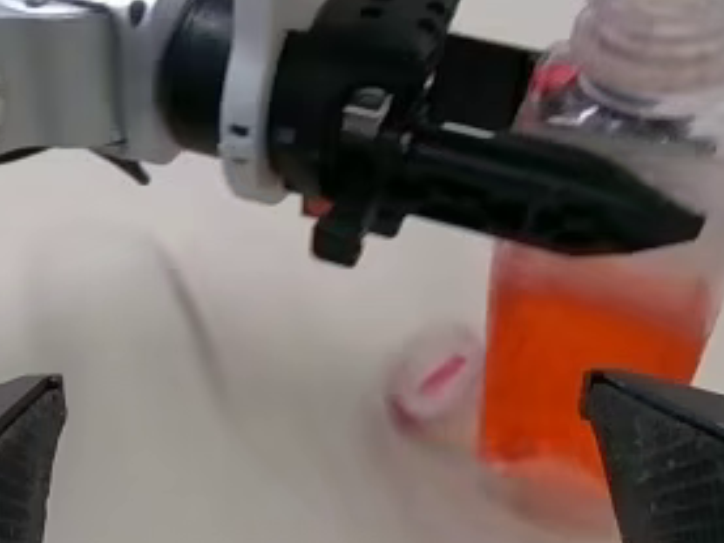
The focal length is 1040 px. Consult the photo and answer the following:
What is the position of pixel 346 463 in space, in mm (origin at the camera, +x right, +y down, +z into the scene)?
(-6, 66, 353)

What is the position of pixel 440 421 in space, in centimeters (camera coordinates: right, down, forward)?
(2.7, 5.4, 37.2)

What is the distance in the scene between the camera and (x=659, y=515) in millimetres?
92

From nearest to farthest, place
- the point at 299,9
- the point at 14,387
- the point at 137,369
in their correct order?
1. the point at 14,387
2. the point at 299,9
3. the point at 137,369

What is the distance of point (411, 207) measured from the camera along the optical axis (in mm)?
278

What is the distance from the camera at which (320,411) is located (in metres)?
0.37

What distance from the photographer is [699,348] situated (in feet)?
0.97

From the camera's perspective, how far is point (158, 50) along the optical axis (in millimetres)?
278

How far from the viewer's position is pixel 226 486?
13.37 inches

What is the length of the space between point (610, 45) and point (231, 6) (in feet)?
0.33

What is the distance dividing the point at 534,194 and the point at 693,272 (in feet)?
0.15

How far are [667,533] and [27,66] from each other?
0.23 m

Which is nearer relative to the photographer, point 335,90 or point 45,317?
point 335,90

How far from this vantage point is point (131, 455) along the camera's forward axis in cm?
34.7

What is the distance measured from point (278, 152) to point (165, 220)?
197mm

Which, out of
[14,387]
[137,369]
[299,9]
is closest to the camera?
[14,387]

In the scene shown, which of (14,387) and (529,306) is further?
(529,306)

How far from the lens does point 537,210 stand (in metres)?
0.26

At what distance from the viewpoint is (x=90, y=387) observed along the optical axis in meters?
0.37

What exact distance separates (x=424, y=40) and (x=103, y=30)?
3.39 inches

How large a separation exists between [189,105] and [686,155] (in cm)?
12.8

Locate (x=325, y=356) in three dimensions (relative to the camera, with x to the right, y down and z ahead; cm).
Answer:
(-1.5, 3.3, 39.7)

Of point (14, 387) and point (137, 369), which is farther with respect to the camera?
point (137, 369)
